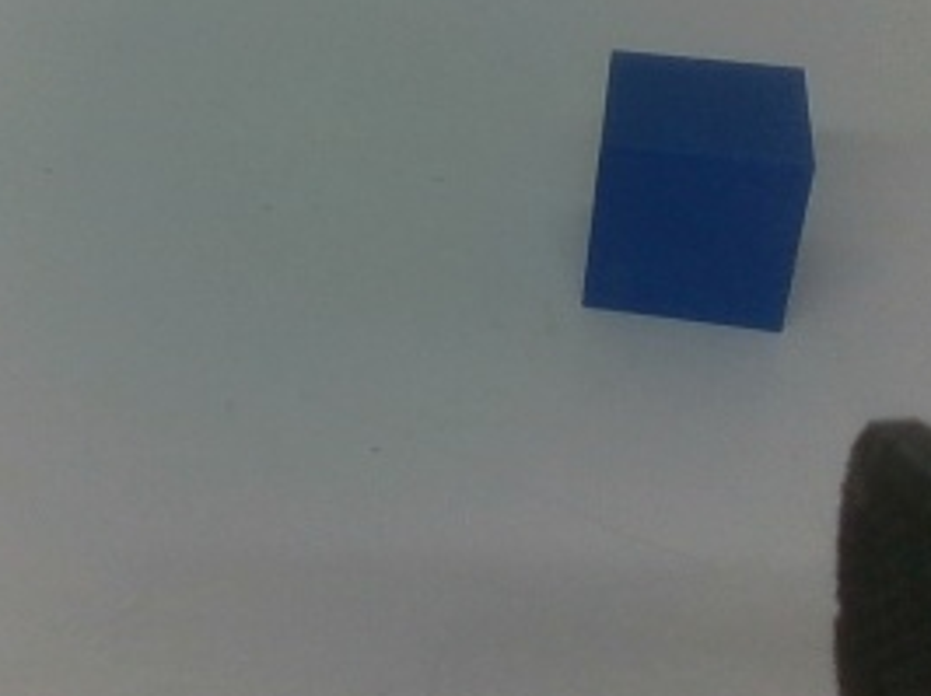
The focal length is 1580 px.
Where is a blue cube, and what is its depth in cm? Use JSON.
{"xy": [705, 131], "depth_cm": 38.8}
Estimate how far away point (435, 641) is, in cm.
32.0
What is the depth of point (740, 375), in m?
0.388
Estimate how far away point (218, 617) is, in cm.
32.6
